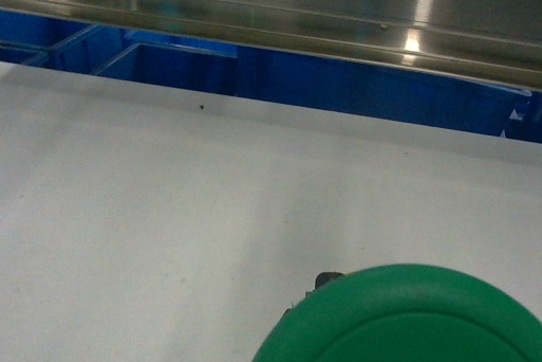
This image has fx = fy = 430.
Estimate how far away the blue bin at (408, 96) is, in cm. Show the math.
True size ≈ 46.1 cm
Opposite edges: (239, 70), (511, 112)
Apparent size = sqrt((511 - 239)^2 + (112 - 70)^2) = 275 px
Distance = focal length * true size / apparent size = 430 * 46.1 / 275 = 72.1 cm
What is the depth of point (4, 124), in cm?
39.6
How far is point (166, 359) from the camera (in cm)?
26.5
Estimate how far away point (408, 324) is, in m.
0.066
